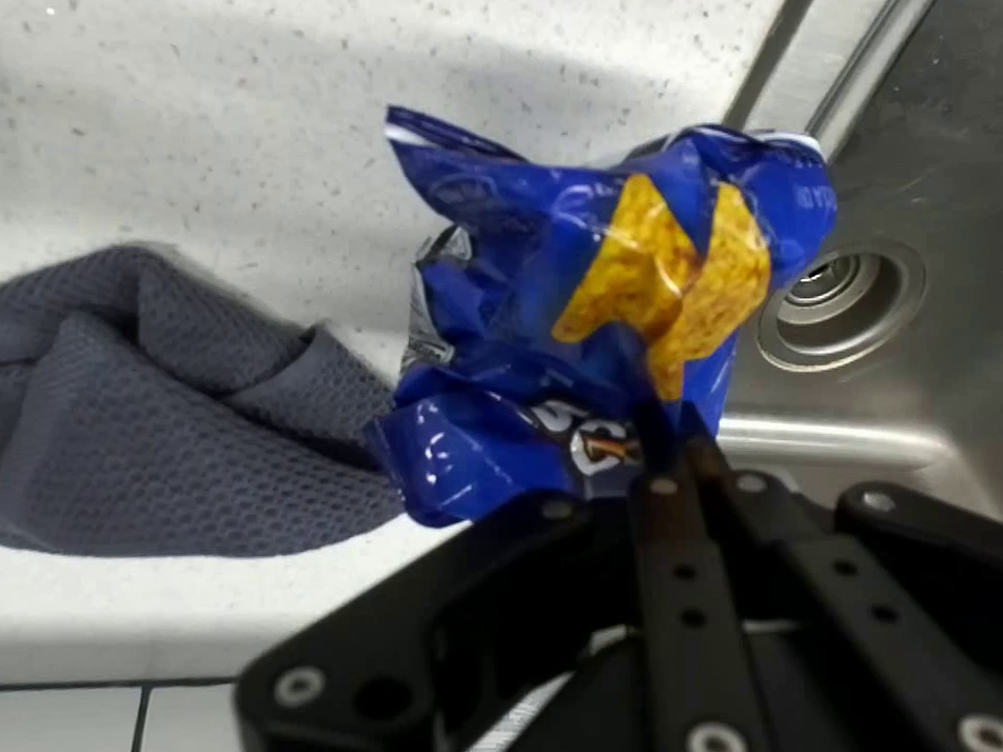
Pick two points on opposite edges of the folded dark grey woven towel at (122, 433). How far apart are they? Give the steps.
Actual size ≈ 10.7 cm
Edges: (122, 244), (122, 557)
Size in pixels = 557 − 244 = 313 px
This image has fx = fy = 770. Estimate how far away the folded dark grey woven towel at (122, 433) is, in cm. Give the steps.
Depth = focal length × actual size / size in pixels = 770 × 10.7 / 313 = 26.3 cm
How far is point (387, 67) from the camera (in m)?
0.22
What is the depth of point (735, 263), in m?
0.14
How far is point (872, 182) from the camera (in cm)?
42.8
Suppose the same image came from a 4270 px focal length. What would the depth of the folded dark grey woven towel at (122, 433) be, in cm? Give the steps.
Depth = focal length × actual size / size in pixels = 4270 × 10.7 / 313 = 146.0 cm
